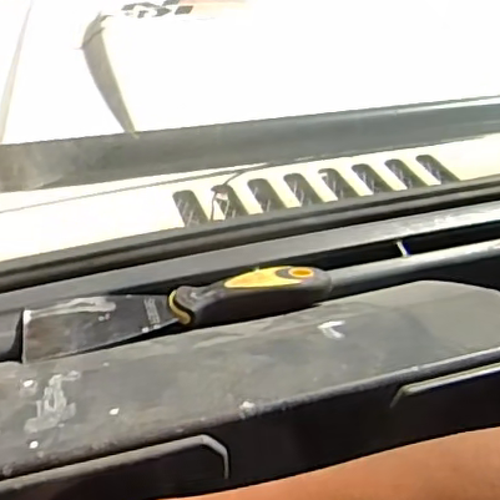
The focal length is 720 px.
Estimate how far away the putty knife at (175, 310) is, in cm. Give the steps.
Edge pixels: (22, 337), (329, 275)
Actual span across the line of sight ≈ 21.0 cm
Span in the image = √((329 − 22)² + (337 − 275)²) = 313 px
Depth = focal length × actual span ÷ span in the image = 720 × 21.0 ÷ 313 = 48.3 cm
